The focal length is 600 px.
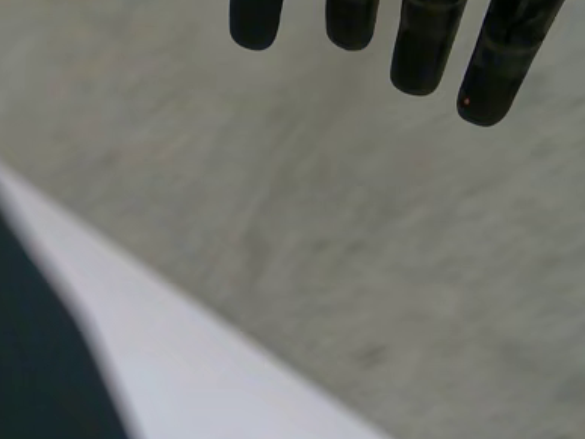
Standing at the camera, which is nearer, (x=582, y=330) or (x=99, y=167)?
(x=582, y=330)

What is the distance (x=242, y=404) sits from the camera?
2.022 ft

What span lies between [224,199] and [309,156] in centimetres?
11.8

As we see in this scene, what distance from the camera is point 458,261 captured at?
2.101ft

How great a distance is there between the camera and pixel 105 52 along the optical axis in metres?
0.78

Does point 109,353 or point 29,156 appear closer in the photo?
point 109,353

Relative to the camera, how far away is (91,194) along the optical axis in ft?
2.61

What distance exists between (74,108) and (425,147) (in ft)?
1.53

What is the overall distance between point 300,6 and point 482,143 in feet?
0.82

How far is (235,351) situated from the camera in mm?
689

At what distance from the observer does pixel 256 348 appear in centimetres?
71.4

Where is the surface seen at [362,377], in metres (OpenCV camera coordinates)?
(0.078, 0.181, 0.681)

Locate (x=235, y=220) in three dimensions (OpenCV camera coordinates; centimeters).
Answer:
(-7.1, 0.1, 72.4)

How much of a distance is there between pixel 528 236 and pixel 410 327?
15.2 cm

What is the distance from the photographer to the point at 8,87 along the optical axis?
2.744ft

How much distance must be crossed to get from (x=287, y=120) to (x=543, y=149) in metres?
0.27

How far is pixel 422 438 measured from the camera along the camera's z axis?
2.174 ft

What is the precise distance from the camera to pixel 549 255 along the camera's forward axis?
0.61 metres

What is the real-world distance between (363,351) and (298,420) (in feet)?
0.35

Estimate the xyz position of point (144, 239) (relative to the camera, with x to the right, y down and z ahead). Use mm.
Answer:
(-195, 27, 770)
